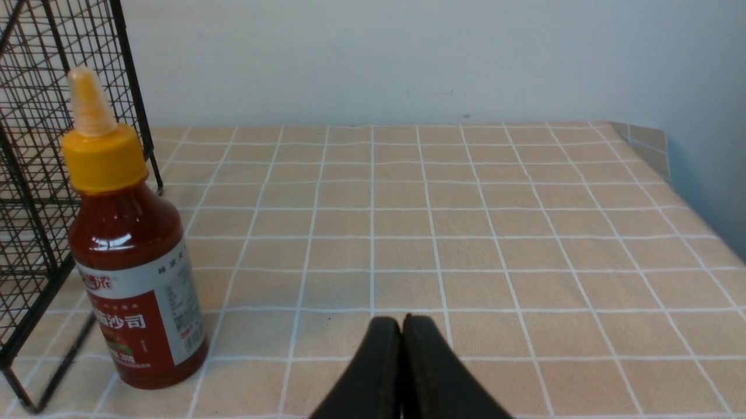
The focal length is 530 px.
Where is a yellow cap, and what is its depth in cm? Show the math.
Pixel: (102, 152)
Edges: (77, 67), (113, 190)
Span in the image = sqrt((113 - 77)^2 + (190 - 67)^2) = 128 px
Physical span: about 5.4 cm
Distance = focal length * physical span / span in the image = 530 * 5.4 / 128 = 22.4 cm
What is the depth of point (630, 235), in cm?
43.6
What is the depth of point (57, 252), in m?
0.40
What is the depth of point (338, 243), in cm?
41.6
